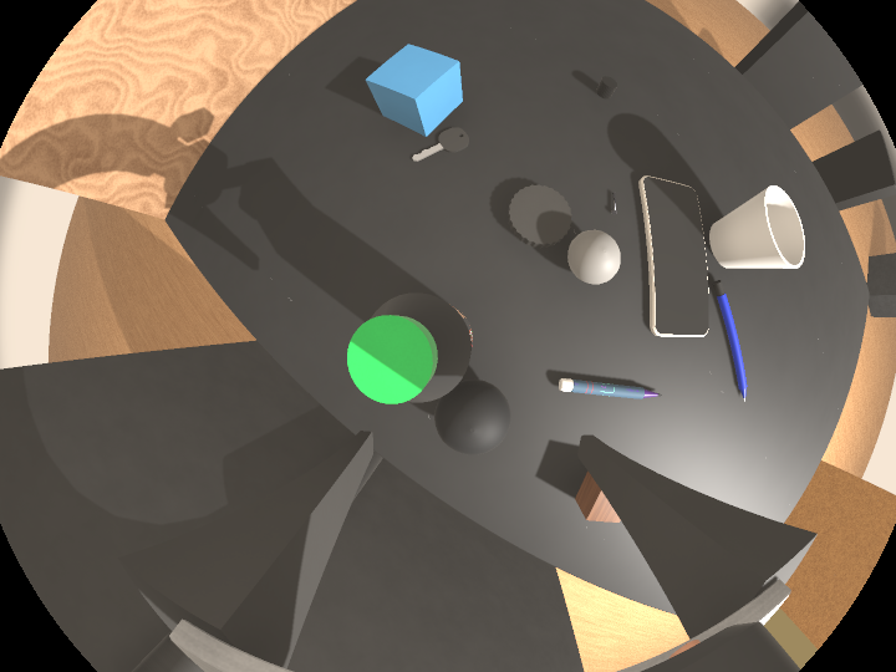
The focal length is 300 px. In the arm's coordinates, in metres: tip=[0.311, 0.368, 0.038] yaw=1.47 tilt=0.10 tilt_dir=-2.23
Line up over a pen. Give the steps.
Pen: at (605, 388)
Spot straight below the gripper: (478, 410)
Error right in the image ≈ 0.107 m
Error up in the image ≈ 0.007 m
Image right, in the arm's axes = (cos(yaw), sin(yaw)) = (cos(1.47), sin(1.47)) = (0.101, 0.995)
Image up, in the arm's axes = (-sin(yaw), cos(yaw)) = (-0.995, 0.101)
Move = error right * image right + error up * image up = 0.107 * (0.101, 0.995) + 0.007 * (-0.995, 0.101) = (0.004, 0.107) m
Target = tip + move = (0.311, 0.368) + (0.004, 0.107) = (0.315, 0.475) m
Length of the move = sqrt(0.004^2 + 0.107^2) = 0.107 m
Lined up to begin with (within 0.02 m)? 0.107 >= 0.02, so no
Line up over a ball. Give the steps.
Ball: at (473, 417)
Spot straight below the gripper: (478, 410)
Error right in the image ≈ -0.003 m
Error up in the image ≈ -0.004 m
Image right, in the arm's axes = (cos(yaw), sin(yaw)) = (cos(1.47), sin(1.47)) = (0.101, 0.995)
Image up, in the arm's axes = (-sin(yaw), cos(yaw)) = (-0.995, 0.101)
Move = error right * image right + error up * image up = -0.003 * (0.101, 0.995) + (-0.004) * (-0.995, 0.101) = (0.004, -0.003) m
Target = tip + move = (0.311, 0.368) + (0.004, -0.003) = (0.315, 0.365) m
Length of the move = sqrt(0.004^2 + (-0.003)^2) = 0.005 m
Lined up to begin with (within 0.02 m)? 0.005 < 0.02, so yes
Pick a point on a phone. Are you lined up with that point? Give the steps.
Phone: at (675, 259)
Spot straight below the gripper: (478, 410)
Error right in the image ≈ 0.179 m
Error up in the image ≈ 0.124 m
Image right, in the arm's axes = (cos(yaw), sin(yaw)) = (cos(1.47), sin(1.47)) = (0.101, 0.995)
Image up, in the arm's axes = (-sin(yaw), cos(yaw)) = (-0.995, 0.101)
Move = error right * image right + error up * image up = 0.179 * (0.101, 0.995) + 0.124 * (-0.995, 0.101) = (-0.105, 0.191) m
Target = tip + move = (0.311, 0.368) + (-0.105, 0.191) = (0.206, 0.559) m
Length of the move = sqrt((-0.105)^2 + 0.191^2) = 0.218 m
Lined up (within 0.02 m)? 0.218 >= 0.02, so no
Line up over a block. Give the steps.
Block: at (595, 502)
Spot straight below the gripper: (478, 410)
Error right in the image ≈ 0.105 m
Error up in the image ≈ -0.087 m
Image right, in the arm's axes = (cos(yaw), sin(yaw)) = (cos(1.47), sin(1.47)) = (0.101, 0.995)
Image up, in the arm's axes = (-sin(yaw), cos(yaw)) = (-0.995, 0.101)
Move = error right * image right + error up * image up = 0.105 * (0.101, 0.995) + (-0.087) * (-0.995, 0.101) = (0.097, 0.096) m
Target = tip + move = (0.311, 0.368) + (0.097, 0.096) = (0.408, 0.464) m
Length of the move = sqrt(0.097^2 + 0.096^2) = 0.136 m
Lined up to begin with (within 0.02 m)? 0.136 >= 0.02, so no
